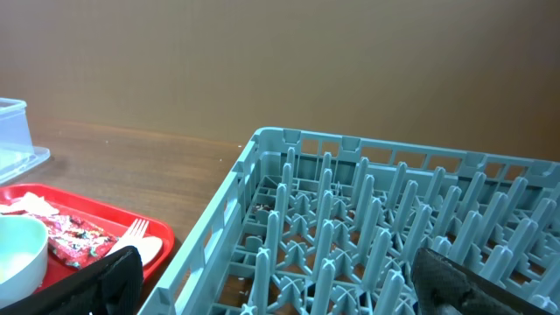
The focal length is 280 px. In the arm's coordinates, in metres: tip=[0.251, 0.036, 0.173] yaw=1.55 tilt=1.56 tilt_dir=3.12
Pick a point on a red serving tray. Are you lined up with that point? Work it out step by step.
Red serving tray: pixel (111, 218)
Spot straight below the gripper: below the picture
Error right in the picture ≈ -0.211 m
Error up in the picture ≈ 0.234 m
Picture right, in the arm's axes = (cos(yaw), sin(yaw)) = (cos(1.55), sin(1.55)) = (0.021, 1.000)
Picture up, in the arm's axes = (-sin(yaw), cos(yaw)) = (-1.000, 0.021)
Move = error right * picture right + error up * picture up = -0.211 * (0.021, 1.000) + 0.234 * (-1.000, 0.021) = (-0.238, -0.206) m
Goal = tip + move = (0.251, 0.036) + (-0.238, -0.206) = (0.013, -0.170) m
Length of the move = sqrt((-0.238)^2 + (-0.206)^2) = 0.315 m
Lined up (within 0.02 m)? 0.315 >= 0.02, so no
